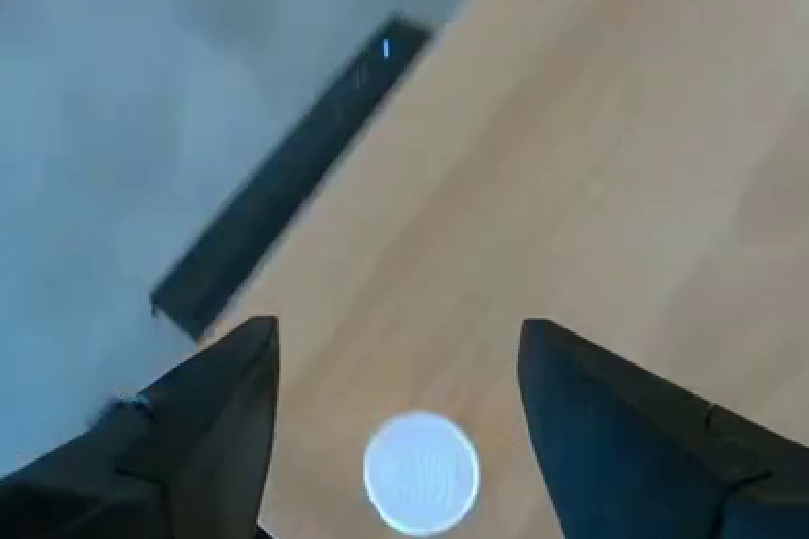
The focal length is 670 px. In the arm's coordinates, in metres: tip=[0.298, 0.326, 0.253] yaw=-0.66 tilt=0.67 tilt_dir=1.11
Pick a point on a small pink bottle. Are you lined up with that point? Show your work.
Small pink bottle: at (422, 473)
Where the gripper would land if it went straight down: (438, 398)
Offset right in the image ≈ -0.002 m
Offset up in the image ≈ -0.022 m
Image right, in the arm's axes = (cos(yaw), sin(yaw)) = (cos(-0.66), sin(-0.66)) = (0.790, -0.613)
Image up, in the arm's axes = (-sin(yaw), cos(yaw)) = (0.613, 0.790)
Move = offset right * image right + offset up * image up = -0.002 * (0.790, -0.613) + (-0.022) * (0.613, 0.790) = (-0.015, -0.016) m
Target = tip + move = (0.298, 0.326) + (-0.015, -0.016) = (0.283, 0.310) m
Length of the move = sqrt((-0.015)^2 + (-0.016)^2) = 0.022 m
Lined up (within 0.02 m)? 0.022 >= 0.02, so no
